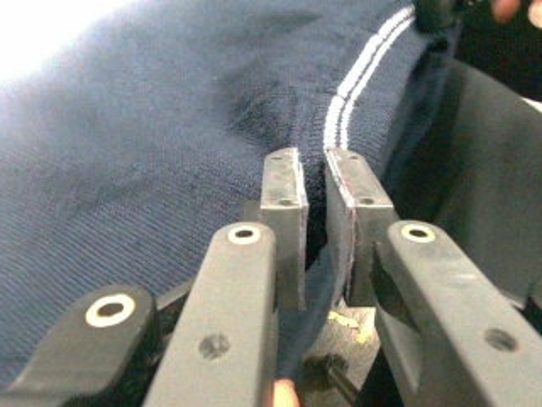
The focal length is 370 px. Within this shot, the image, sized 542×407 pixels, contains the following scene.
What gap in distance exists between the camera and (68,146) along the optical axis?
0.566 feet

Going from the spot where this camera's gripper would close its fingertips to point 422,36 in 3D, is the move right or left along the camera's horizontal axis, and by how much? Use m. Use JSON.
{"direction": "right", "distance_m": 0.065}

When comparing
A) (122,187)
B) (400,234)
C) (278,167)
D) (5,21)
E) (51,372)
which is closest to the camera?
(51,372)

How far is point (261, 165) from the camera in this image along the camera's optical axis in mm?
143

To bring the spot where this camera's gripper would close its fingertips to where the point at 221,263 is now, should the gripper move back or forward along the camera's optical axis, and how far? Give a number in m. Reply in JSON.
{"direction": "back", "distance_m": 0.037}

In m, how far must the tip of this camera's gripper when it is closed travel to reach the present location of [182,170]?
0.065

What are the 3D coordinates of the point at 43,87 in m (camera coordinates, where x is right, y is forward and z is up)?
(-0.119, 0.198, 0.061)

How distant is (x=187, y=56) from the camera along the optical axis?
19.9 cm

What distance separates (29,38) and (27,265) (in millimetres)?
162

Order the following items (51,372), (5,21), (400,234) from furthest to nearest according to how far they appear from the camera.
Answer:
(5,21) → (400,234) → (51,372)

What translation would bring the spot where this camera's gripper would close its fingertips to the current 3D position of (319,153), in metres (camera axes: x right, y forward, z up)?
(0.007, 0.024, 0.013)

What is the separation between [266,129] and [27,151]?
0.364 ft

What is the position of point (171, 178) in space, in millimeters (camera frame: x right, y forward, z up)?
(-40, 150, 10)

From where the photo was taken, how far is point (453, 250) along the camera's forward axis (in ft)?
0.234

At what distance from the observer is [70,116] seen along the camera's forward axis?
184mm

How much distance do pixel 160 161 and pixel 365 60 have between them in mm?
100

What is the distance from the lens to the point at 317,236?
0.121 meters

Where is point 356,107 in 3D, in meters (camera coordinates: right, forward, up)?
(0.035, 0.147, 0.039)

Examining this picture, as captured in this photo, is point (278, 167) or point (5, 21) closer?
point (278, 167)

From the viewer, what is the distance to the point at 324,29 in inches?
6.91

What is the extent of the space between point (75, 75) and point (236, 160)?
0.381 feet

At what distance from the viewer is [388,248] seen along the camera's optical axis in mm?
77

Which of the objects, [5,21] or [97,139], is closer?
[97,139]

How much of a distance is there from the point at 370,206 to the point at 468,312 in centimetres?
3.5

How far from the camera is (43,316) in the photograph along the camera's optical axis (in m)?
0.124

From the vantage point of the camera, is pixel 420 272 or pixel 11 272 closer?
pixel 420 272

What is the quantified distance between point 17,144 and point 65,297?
0.090 m
